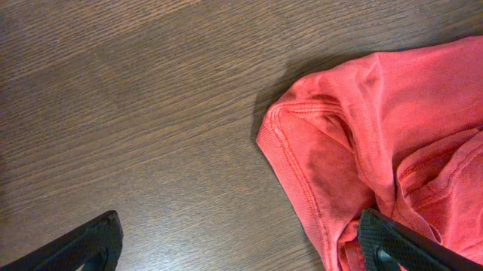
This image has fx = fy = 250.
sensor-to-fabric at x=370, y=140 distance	18.9cm
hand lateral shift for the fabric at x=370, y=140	10.0cm right
